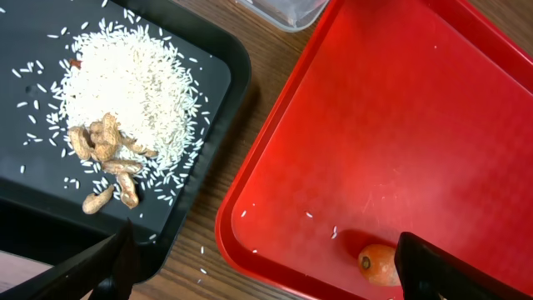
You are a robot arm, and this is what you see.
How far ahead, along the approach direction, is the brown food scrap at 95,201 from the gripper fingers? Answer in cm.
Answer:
About 9.9 cm along the axis.
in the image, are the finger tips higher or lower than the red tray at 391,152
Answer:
The finger tips are lower in the image.
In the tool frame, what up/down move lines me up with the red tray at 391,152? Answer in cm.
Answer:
The up/down offset of the red tray at 391,152 from the tool axis, in the gripper's frame, is 4.3 cm down.
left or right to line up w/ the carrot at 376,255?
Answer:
That's right.
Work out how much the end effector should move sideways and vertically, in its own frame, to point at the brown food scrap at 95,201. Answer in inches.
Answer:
To center the brown food scrap at 95,201 on the tool axis, the gripper moves 5.2 in left and 2.1 in down.
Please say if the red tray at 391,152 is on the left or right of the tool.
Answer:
Easy: right.
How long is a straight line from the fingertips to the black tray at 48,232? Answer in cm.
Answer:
That's about 19.5 cm.
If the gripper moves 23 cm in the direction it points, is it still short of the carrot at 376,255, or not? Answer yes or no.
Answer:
no
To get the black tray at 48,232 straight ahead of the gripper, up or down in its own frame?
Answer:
In the gripper frame, the vertical direction toward the black tray at 48,232 is down.
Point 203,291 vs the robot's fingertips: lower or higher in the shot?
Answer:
Point 203,291 is lower in the shot.
